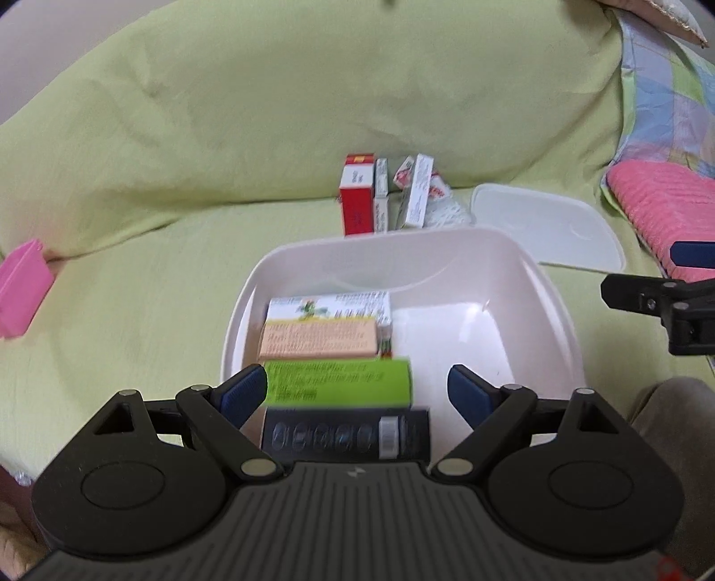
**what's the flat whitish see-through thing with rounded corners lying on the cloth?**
a plastic lid, likely for the tub

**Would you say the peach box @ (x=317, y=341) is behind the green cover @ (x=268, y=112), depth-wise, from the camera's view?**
No.

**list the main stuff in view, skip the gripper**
white tub, small boxes, upright packets, flat white lid, pale green cloth, pink and checked fabrics, pink object at left edge

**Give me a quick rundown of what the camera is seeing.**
A white plastic tub sits on a surface covered with pale green cloth, with a few small boxes stacked along its left side. Behind it are more upright packets and a flat white translucent lid, with pink and checked fabric off to the right. Black gripper parts fill the bottom of the frame, and another black mechanical part pokes in from the right.

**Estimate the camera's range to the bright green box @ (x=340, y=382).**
25.4 cm.

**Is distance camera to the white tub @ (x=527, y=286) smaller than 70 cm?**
Yes.

